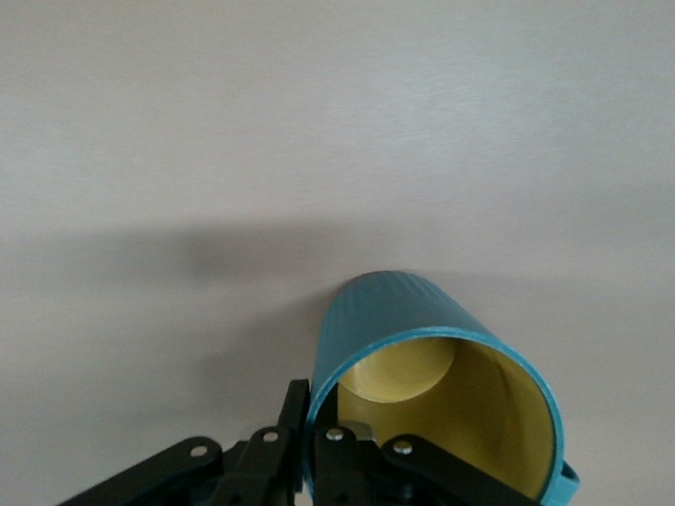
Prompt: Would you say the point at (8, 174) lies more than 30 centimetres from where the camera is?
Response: No.

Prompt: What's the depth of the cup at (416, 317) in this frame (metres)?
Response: 0.135 metres.

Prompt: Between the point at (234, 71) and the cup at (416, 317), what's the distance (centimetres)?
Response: 14.9 centimetres.

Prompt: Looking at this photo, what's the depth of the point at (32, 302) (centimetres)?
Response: 21.8 centimetres.

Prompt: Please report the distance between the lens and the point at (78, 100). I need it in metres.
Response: 0.201 metres.

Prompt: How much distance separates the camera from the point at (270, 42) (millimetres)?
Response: 197 millimetres.

